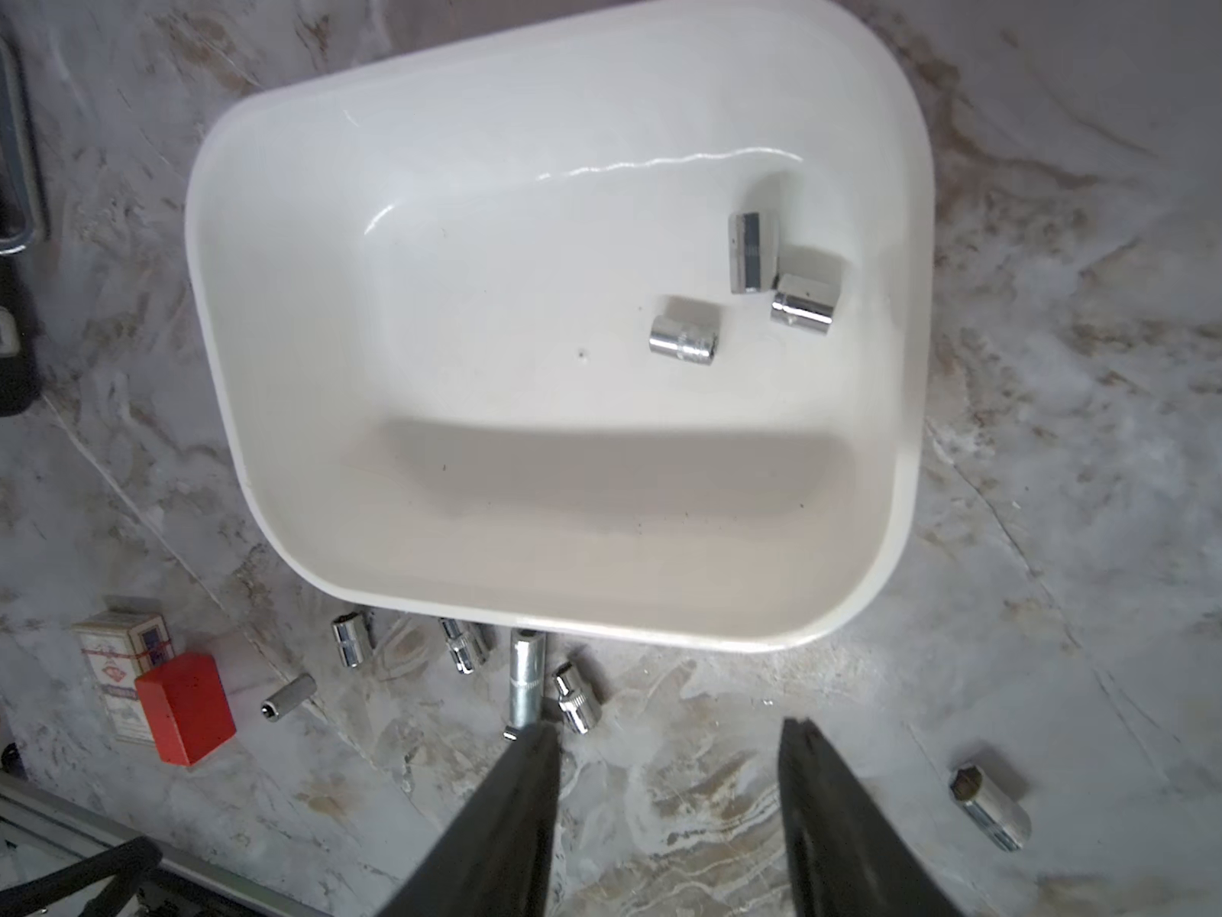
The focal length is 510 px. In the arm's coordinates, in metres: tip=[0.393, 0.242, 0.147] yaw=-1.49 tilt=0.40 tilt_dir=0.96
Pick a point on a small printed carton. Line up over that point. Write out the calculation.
Small printed carton: pixel (123, 650)
Where the gripper would land: (767, 526)
Gap right in the picture ≈ -0.417 m
Gap up in the picture ≈ -0.124 m
Picture right, in the arm's axes = (cos(yaw), sin(yaw)) = (cos(-1.49), sin(-1.49)) = (0.081, -0.997)
Picture up, in the arm's axes = (-sin(yaw), cos(yaw)) = (0.997, 0.081)
Move = gap right × picture right + gap up × picture up = -0.417 × (0.081, -0.997) + (-0.124) × (0.997, 0.081) = (-0.157, 0.406) m
Target = tip + move = (0.393, 0.242) + (-0.157, 0.406) = (0.236, 0.648) m
Distance to move = √((-0.157)² + 0.406²) = 0.435 m
Lined up before the move (within 0.02 m)? 0.435 ≥ 0.02, so no
